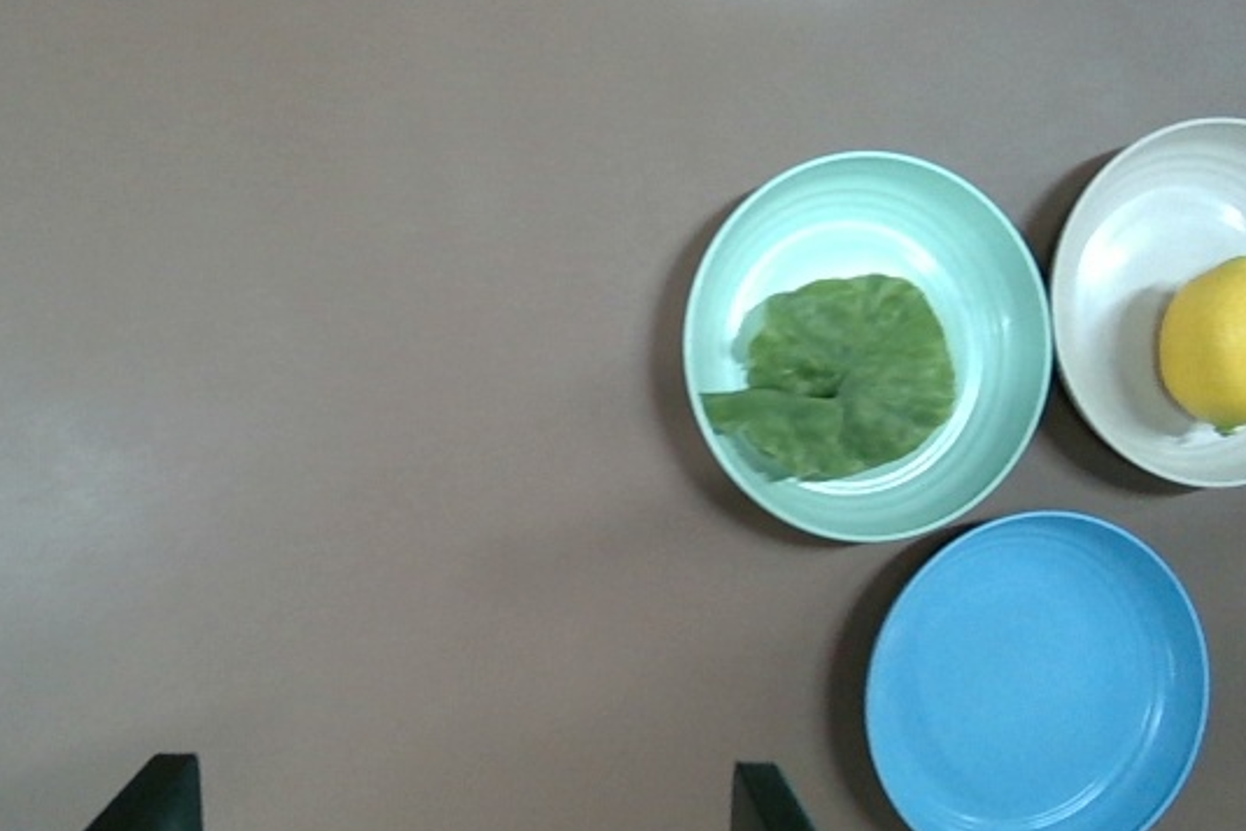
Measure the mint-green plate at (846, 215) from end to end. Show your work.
Actual size ≈ 19.8 cm
Opposite edges: (867, 152), (867, 541)
Apparent size = 541 − 152 = 389 px
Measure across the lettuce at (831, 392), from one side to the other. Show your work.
Actual size ≈ 9.9 cm
Opposite edges: (798, 292), (857, 471)
Apparent size = √((857 − 798)² + (471 − 292)²) = 188 px
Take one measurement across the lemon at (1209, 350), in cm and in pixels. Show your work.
Actual size ≈ 7.9 cm
Opposite edges: (1209, 271), (1209, 422)
Apparent size = 422 − 271 = 151 px
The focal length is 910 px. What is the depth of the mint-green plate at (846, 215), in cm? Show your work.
Distance from the camera = focal length × actual size ÷ apparent size = 910 × 19.8 ÷ 389 = 46.3 cm
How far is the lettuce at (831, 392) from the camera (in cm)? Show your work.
Distance from the camera = focal length × actual size ÷ apparent size = 910 × 9.9 ÷ 188 = 47.9 cm
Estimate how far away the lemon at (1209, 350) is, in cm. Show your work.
Distance from the camera = focal length × actual size ÷ apparent size = 910 × 7.9 ÷ 151 = 47.6 cm
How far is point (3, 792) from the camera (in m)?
0.434
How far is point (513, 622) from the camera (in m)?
0.464
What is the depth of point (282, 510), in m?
0.449
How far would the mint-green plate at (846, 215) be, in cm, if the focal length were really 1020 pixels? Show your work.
Distance from the camera = focal length × actual size ÷ apparent size = 1020 × 19.8 ÷ 389 = 51.9 cm
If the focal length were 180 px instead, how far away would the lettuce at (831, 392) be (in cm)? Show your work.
Distance from the camera = focal length × actual size ÷ apparent size = 180 × 9.9 ÷ 188 = 9.5 cm
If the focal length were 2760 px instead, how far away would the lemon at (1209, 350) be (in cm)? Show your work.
Distance from the camera = focal length × actual size ÷ apparent size = 2760 × 7.9 ÷ 151 = 144.4 cm
